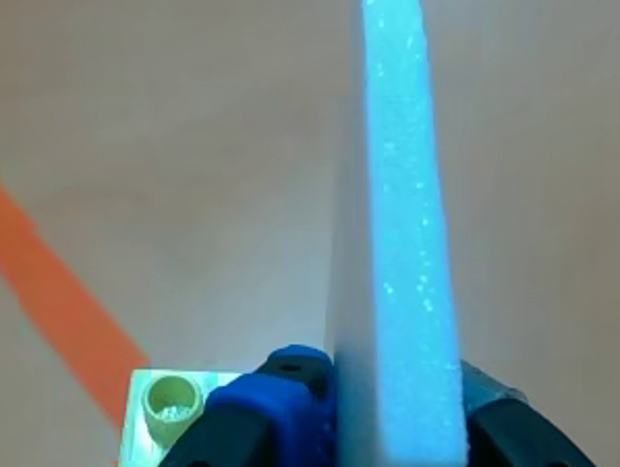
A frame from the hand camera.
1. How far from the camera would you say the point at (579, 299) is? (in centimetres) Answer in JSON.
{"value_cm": 26}
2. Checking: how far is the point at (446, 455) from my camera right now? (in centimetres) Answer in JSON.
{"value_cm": 7}
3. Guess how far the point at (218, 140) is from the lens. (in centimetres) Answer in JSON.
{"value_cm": 31}
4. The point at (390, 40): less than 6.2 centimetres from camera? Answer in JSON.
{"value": false}
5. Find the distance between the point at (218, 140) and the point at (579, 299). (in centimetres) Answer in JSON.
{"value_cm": 14}
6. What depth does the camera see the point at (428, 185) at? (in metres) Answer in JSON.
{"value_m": 0.09}
